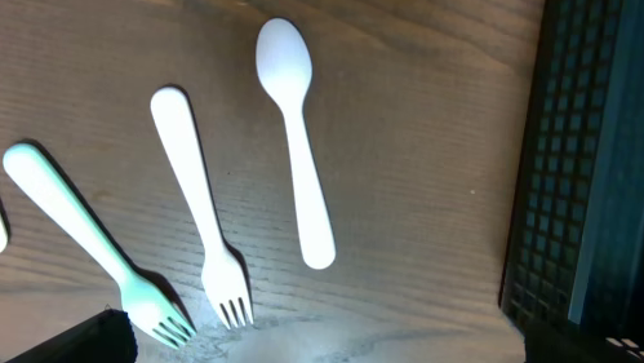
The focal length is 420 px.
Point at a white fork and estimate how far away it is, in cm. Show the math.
Position in the image: (223, 277)
Edges: (161, 88), (238, 325)
Apparent size = √((238 − 161)² + (325 − 88)²) = 249 px
Actual size ≈ 16.0 cm
Distance from the camera = focal length × actual size ÷ apparent size = 420 × 16.0 ÷ 249 = 27.0 cm
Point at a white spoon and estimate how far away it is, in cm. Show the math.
Position in the image: (284, 61)
Edges: (272, 19), (331, 261)
Apparent size = √((331 − 272)² + (261 − 19)²) = 249 px
Actual size ≈ 16.0 cm
Distance from the camera = focal length × actual size ÷ apparent size = 420 × 16.0 ÷ 249 = 27.0 cm
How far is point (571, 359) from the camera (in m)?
0.08
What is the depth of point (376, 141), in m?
0.28
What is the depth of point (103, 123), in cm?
25.7
